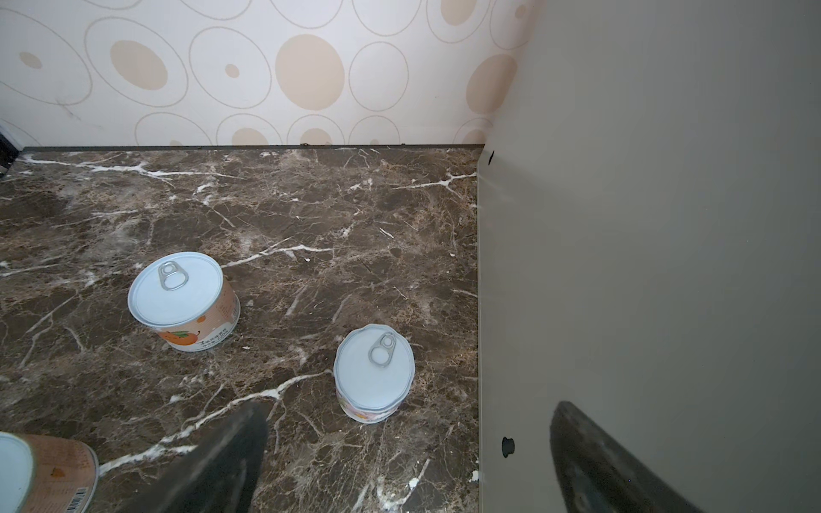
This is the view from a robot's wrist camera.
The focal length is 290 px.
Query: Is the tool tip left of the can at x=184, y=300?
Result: Nope
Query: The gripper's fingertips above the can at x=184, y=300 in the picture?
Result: Nope
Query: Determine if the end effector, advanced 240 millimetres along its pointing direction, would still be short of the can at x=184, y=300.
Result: Nope
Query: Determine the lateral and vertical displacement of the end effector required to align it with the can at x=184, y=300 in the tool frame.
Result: Left by 203 millimetres, down by 65 millimetres
